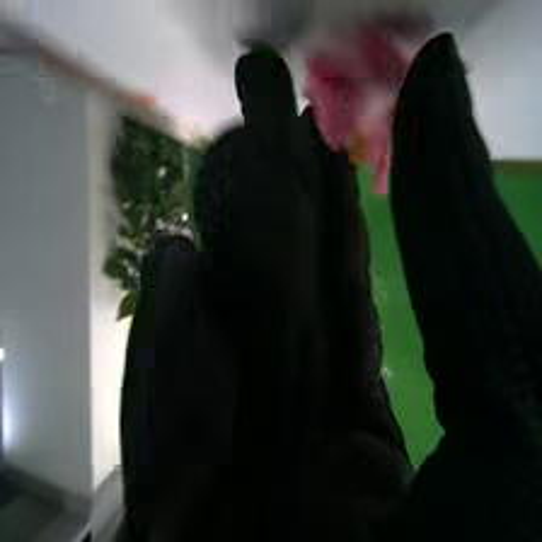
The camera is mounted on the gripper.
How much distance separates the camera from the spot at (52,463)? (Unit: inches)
Estimated at 103.7 inches.
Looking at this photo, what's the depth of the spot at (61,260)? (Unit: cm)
The spot at (61,260) sits about 249.5 centimeters away.
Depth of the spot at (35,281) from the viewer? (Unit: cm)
Maybe 254.2 centimeters.
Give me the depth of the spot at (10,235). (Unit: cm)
The spot at (10,235) sits about 254.6 centimeters away.
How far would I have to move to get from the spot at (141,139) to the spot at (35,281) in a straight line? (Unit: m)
1.236 meters
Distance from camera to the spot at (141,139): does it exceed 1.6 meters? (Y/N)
Y
